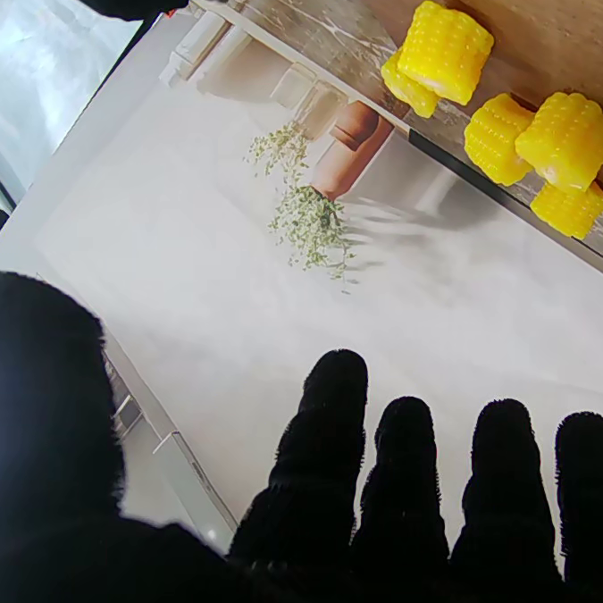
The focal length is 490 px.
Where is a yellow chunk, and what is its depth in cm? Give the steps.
Position in the image: (446, 48)
Edge pixels: (406, 37), (482, 65)
Span in the image = √((482 - 406)² + (65 - 37)²) = 81 px
Real span ≈ 4.3 cm
Depth = focal length · real span / span in the image = 490 · 4.3 / 81 = 26.0 cm
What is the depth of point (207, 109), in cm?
93.4
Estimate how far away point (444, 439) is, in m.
0.64
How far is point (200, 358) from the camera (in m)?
0.82
